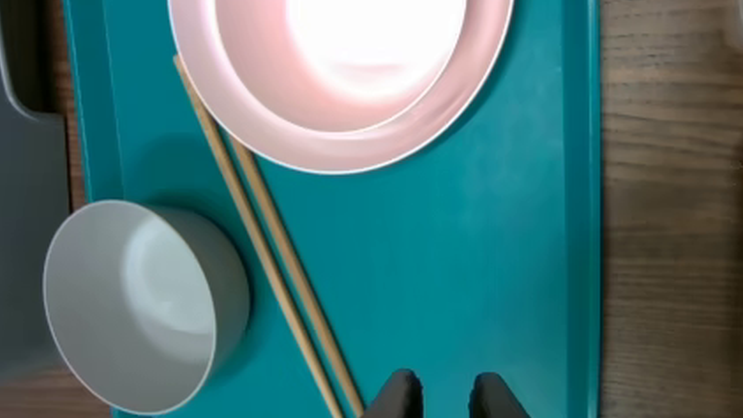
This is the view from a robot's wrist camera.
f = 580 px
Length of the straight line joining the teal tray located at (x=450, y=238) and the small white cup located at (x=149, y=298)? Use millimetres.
Roughly 205 millimetres
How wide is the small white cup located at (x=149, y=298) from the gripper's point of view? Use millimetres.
Roughly 117 millimetres
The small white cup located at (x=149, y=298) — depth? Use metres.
Roughly 0.361 metres
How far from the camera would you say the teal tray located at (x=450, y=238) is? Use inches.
Roughly 11.8 inches
